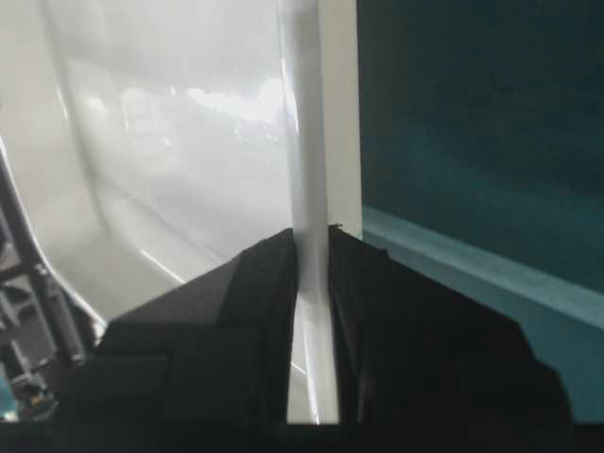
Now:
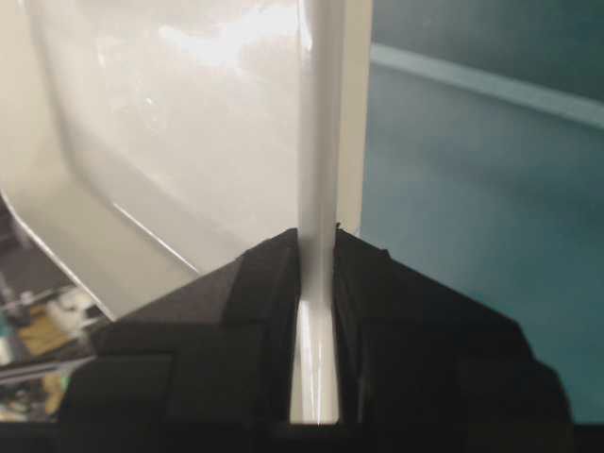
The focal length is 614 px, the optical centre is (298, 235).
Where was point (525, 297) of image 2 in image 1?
out of view
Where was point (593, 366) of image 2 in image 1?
out of view
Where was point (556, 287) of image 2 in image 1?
out of view
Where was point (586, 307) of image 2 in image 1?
out of view
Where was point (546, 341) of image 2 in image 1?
out of view
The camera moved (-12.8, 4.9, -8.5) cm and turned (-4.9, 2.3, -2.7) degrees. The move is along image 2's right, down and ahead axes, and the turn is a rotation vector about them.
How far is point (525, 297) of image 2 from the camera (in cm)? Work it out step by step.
Same point in image 1: out of view, so can't triangulate
Estimated depth: about 41.2 cm
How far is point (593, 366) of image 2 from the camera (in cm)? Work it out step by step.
Same point in image 1: out of view, so can't triangulate
Estimated depth: about 39.1 cm
